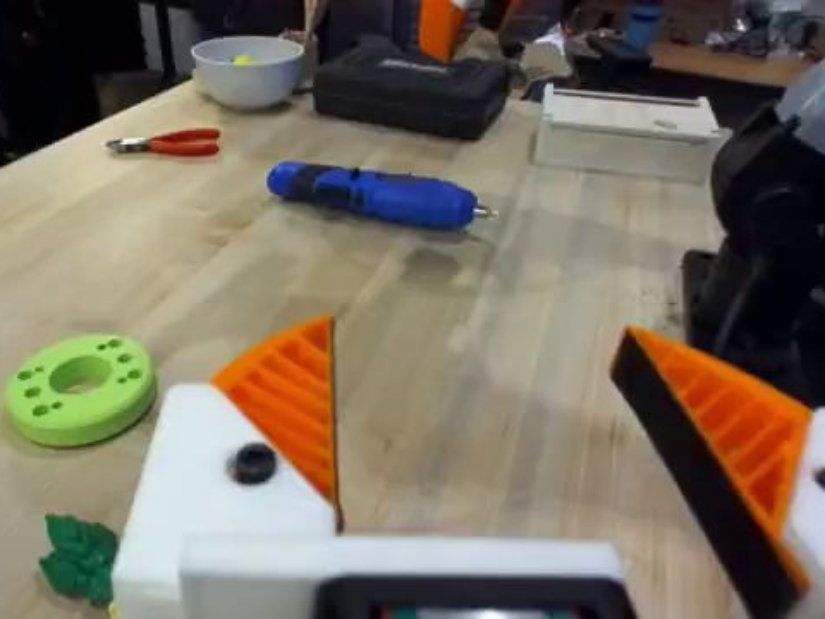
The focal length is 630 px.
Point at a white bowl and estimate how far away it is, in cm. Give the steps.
Location: (248, 86)
Edges: (196, 73), (299, 73)
Apparent span = 299 - 196 = 103 px
Real span ~ 13.6 cm
Depth = focal length * real span / apparent span = 630 * 13.6 / 103 = 83.2 cm
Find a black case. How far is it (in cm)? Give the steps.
Location: (385, 86)
Edges: (315, 74), (505, 104)
Apparent span = sqrt((505 - 315)**2 + (104 - 74)**2) = 192 px
Real span ~ 25.2 cm
Depth = focal length * real span / apparent span = 630 * 25.2 / 192 = 82.7 cm
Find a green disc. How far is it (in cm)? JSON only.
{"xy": [79, 389], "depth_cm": 41.0}
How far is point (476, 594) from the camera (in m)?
0.107
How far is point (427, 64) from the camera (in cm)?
83.5
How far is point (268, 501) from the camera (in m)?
0.126
